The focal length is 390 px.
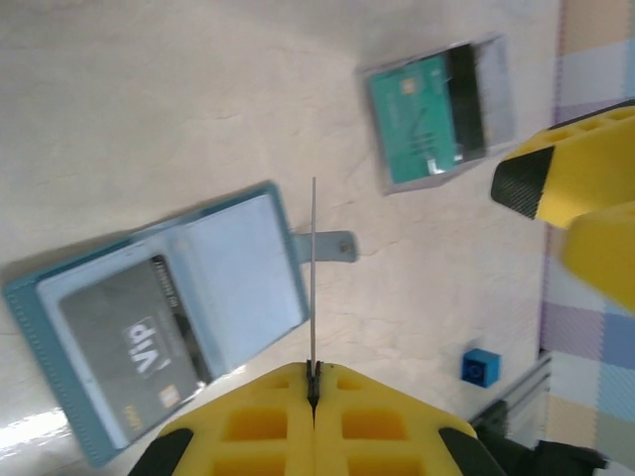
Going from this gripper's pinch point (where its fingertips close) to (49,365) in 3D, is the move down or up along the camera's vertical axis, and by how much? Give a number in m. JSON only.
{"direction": "down", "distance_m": 0.022}

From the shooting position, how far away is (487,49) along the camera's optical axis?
1.061 feet

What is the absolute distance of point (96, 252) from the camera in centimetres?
18.8

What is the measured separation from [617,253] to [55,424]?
0.772 ft

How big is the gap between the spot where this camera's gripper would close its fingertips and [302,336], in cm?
20.2

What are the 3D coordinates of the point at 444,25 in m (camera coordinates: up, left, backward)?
(0.215, -0.134, -0.387)

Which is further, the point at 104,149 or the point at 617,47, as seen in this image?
the point at 617,47

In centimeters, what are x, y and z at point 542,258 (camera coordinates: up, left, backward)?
(-3.2, -38.3, -64.2)

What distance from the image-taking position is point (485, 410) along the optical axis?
0.537m

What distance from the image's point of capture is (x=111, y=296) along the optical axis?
0.619 feet

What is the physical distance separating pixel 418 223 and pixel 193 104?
24.5cm

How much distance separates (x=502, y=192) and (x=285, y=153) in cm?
15.5

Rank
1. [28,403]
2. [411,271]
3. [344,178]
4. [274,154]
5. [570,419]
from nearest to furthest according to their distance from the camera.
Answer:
[28,403], [274,154], [344,178], [411,271], [570,419]

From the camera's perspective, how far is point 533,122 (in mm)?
568

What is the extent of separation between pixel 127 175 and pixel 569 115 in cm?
74.4

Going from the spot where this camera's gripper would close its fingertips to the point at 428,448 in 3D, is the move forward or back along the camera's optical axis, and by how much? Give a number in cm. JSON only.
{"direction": "back", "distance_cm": 3.6}

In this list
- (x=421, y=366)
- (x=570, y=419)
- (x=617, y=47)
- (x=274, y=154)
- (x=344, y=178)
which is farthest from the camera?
(x=570, y=419)

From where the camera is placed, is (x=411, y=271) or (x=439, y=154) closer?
(x=439, y=154)

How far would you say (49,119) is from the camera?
176 mm

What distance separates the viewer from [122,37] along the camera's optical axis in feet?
0.632

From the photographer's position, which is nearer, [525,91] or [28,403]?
[28,403]

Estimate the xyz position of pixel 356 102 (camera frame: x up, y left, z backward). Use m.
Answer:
(0.109, -0.036, -0.310)

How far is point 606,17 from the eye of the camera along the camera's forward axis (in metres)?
0.628

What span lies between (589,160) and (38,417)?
0.261 meters

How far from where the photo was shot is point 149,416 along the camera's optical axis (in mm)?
205

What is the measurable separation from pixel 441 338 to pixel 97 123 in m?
0.389

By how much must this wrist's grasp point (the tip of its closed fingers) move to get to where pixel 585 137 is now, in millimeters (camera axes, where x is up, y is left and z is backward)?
(72, -98, -46)
